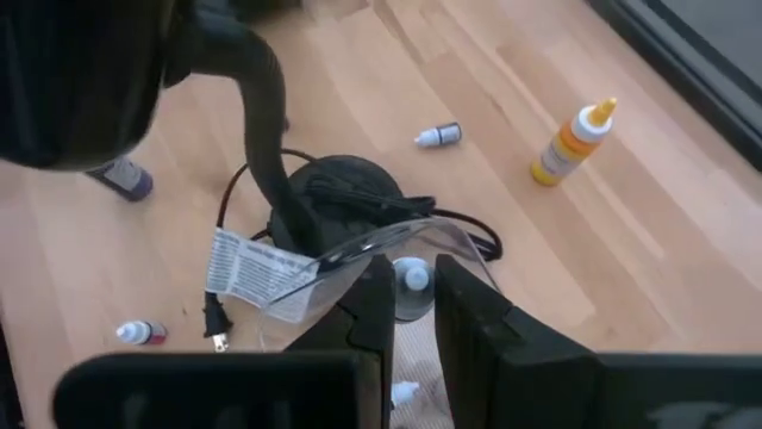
Query: I need the width of the bottle at x=584, y=131. In cm, please.
Result: Something like 3.2 cm.
Query: Please compute the straight-line distance between the bottle at x=584, y=131 and the white cap at x=403, y=389. In cm, please.
Result: That's roughly 25.3 cm.
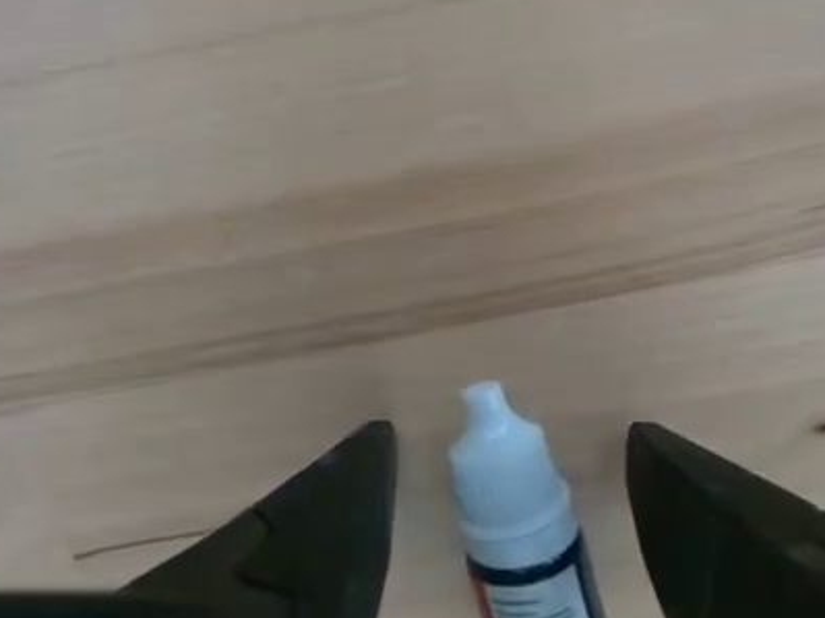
Query: I need the width of the white cap. In cm, please.
Result: Something like 1.4 cm.
